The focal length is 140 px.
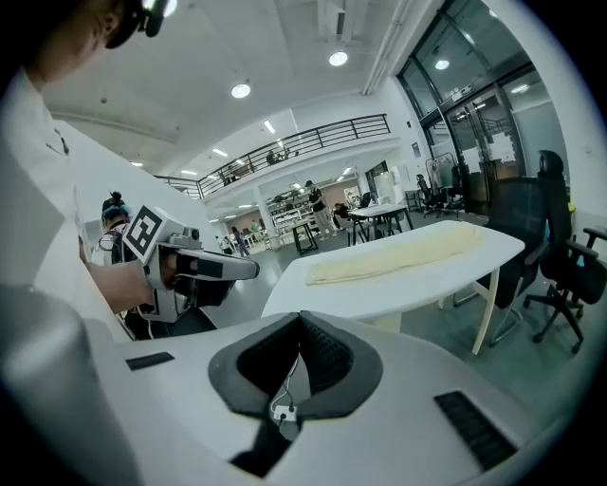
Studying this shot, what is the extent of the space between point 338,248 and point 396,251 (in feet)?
8.55

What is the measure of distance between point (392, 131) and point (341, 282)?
6.19 m

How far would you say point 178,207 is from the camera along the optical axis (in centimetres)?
254.7

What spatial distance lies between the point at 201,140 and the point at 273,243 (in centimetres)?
550.6

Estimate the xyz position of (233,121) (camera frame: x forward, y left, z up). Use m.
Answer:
(4.319, 2.592, 4.584)

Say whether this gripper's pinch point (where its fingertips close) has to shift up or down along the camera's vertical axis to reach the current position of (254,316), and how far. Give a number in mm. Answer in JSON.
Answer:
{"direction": "down", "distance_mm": 987}

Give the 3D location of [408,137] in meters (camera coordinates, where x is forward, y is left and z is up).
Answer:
(3.338, -3.403, 3.245)

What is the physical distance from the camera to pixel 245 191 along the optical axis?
4979 mm

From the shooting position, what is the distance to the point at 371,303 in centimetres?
39.5

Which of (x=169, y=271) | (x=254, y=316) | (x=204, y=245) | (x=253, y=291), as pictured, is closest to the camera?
(x=169, y=271)

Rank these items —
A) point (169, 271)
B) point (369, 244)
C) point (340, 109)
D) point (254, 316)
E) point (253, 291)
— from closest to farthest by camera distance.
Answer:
point (169, 271)
point (369, 244)
point (254, 316)
point (253, 291)
point (340, 109)

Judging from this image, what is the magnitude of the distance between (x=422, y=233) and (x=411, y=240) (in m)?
0.12

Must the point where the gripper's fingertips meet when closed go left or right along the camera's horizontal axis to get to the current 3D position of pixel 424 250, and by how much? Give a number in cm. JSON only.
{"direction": "right", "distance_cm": 57.5}

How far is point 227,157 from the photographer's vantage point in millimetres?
7069

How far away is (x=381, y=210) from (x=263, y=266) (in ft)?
10.05

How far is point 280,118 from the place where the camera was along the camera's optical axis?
17.474 feet

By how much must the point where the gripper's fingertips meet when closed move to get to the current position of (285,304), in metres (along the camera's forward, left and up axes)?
(0.421, 0.055, -0.198)

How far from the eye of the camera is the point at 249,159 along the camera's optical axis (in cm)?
489.6

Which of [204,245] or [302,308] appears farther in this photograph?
[204,245]

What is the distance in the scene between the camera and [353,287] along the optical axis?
505mm

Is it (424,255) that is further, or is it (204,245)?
(204,245)

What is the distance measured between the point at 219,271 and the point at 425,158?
527.3 cm

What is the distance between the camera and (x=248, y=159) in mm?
4951

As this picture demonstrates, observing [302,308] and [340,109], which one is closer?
[302,308]

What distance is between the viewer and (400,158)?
164.96 inches

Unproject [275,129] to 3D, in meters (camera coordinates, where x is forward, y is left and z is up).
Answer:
(6.089, 1.262, 5.482)

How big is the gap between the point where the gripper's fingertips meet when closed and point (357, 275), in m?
0.52
